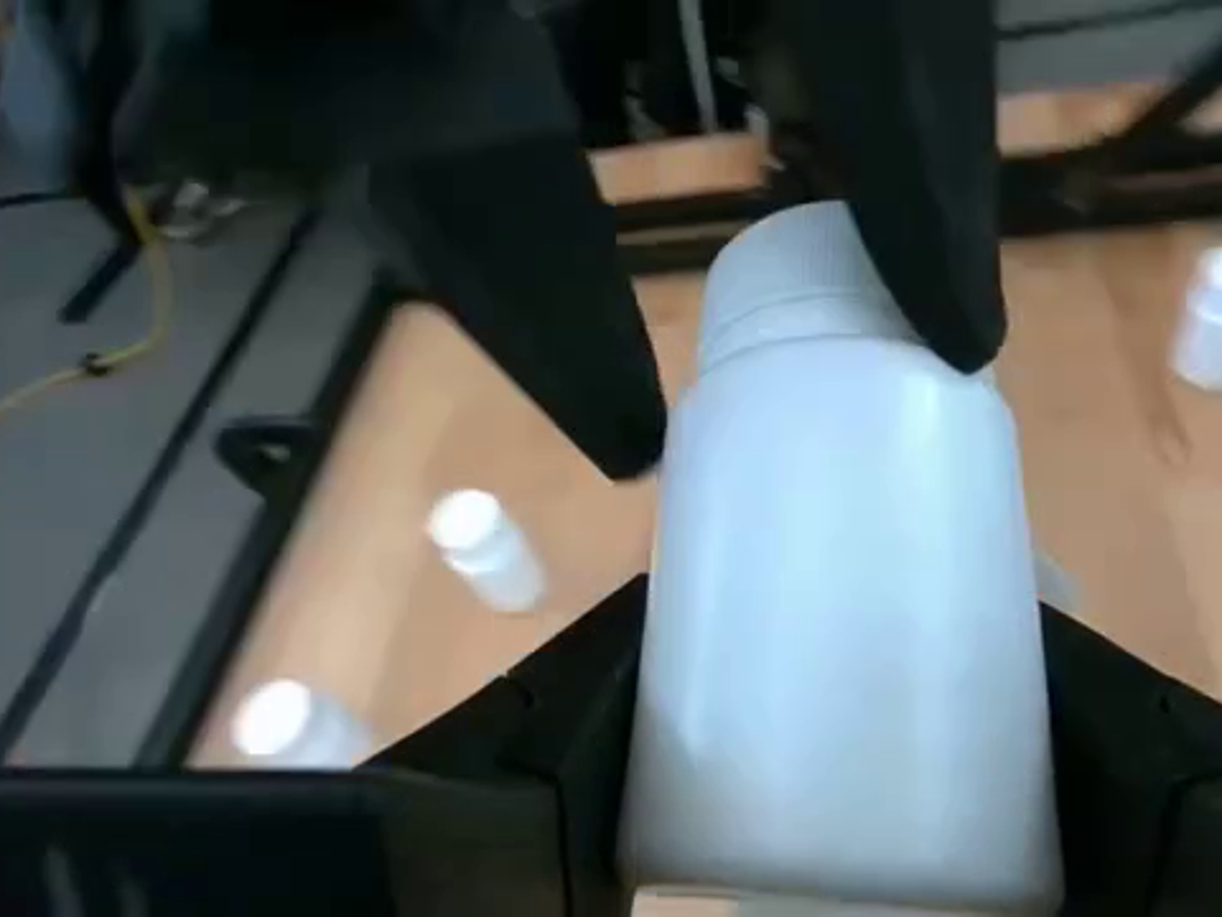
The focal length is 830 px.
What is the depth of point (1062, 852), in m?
0.070
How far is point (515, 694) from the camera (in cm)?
7.2
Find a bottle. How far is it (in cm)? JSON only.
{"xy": [841, 778], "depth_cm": 7.0}
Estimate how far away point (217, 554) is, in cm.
179.3
